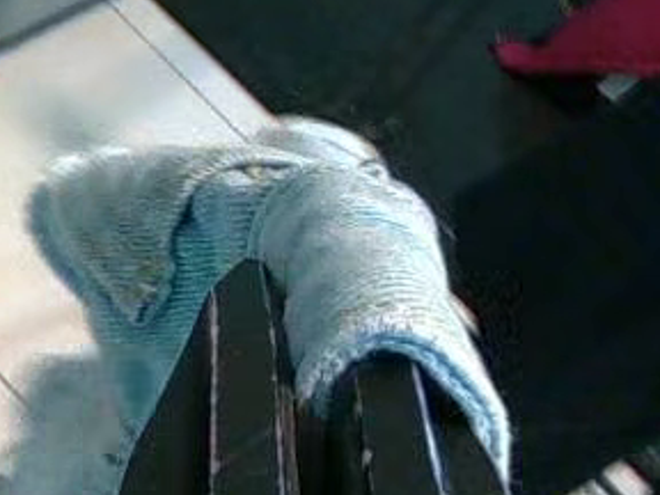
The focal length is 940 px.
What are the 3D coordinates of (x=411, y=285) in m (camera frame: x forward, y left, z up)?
(0.087, -0.007, -0.003)

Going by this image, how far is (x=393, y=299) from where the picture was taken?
8.4 centimetres

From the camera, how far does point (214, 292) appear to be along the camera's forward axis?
0.297ft

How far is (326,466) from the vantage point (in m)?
0.08

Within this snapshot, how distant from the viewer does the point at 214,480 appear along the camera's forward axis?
0.07 m

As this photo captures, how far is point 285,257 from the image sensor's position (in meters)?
0.10

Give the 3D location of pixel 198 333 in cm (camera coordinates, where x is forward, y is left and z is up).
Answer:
(8.6, 1.2, -0.8)

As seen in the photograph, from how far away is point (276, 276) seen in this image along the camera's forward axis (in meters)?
0.10

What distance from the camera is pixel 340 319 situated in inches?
3.23

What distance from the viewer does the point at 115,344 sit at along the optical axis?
14.0cm

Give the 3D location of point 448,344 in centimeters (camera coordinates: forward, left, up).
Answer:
(8.0, -1.0, -0.8)

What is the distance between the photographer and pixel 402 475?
0.233ft
